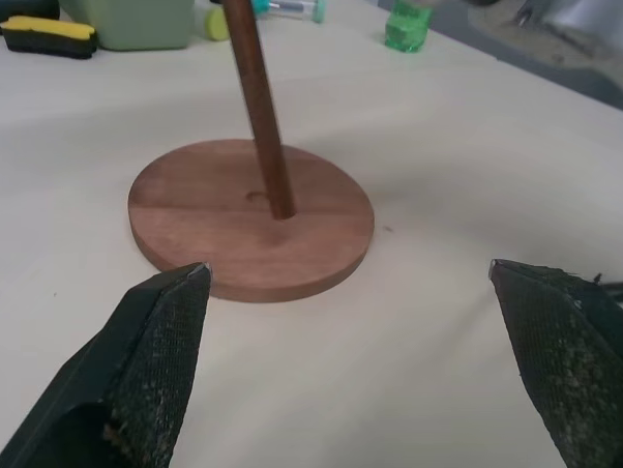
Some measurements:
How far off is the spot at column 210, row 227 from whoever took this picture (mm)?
212 mm

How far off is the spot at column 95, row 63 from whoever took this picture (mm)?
379 mm

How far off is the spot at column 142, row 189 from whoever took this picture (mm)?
226 mm

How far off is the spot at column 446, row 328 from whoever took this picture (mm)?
196 mm

